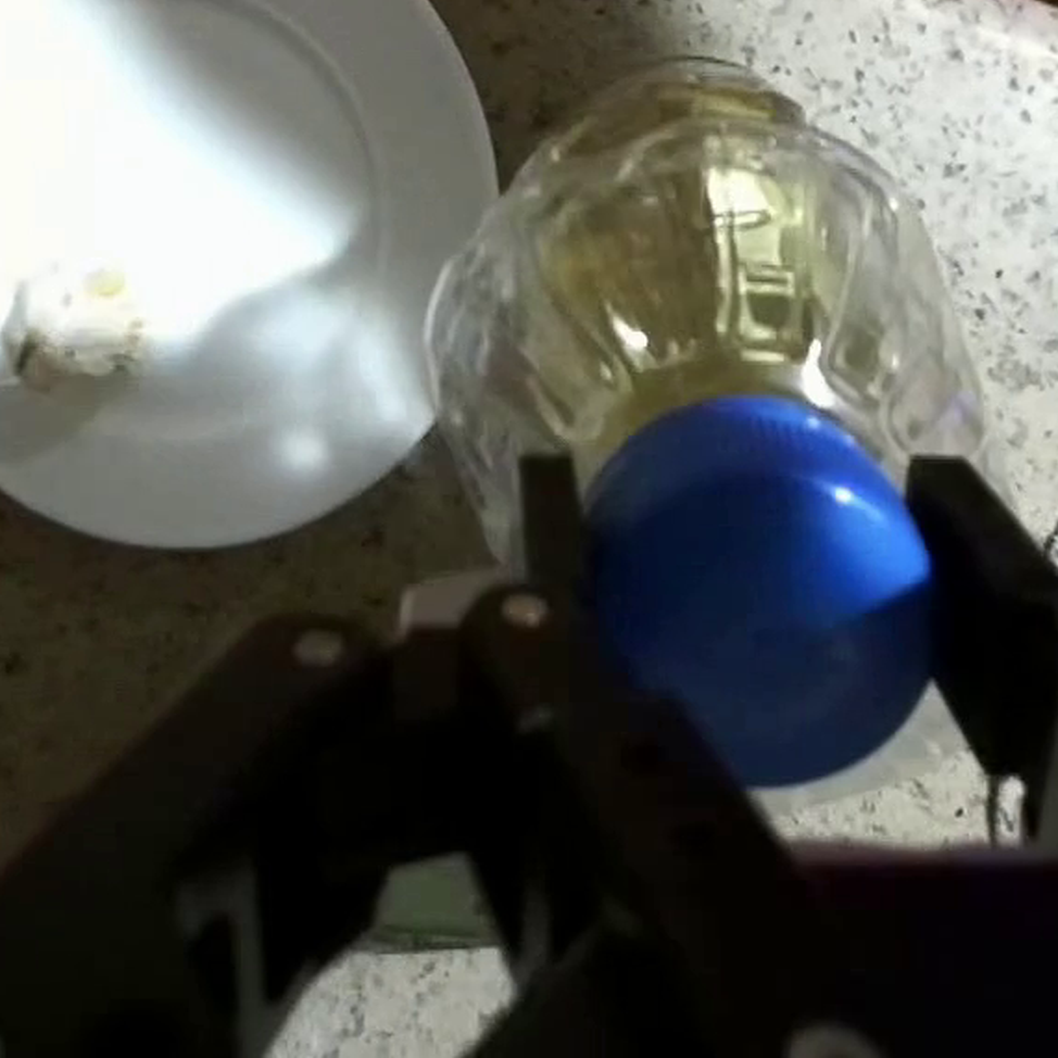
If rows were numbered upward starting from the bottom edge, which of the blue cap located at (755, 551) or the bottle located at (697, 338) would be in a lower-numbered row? The blue cap.
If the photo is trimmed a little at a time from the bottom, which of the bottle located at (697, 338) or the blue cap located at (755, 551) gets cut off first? The blue cap.
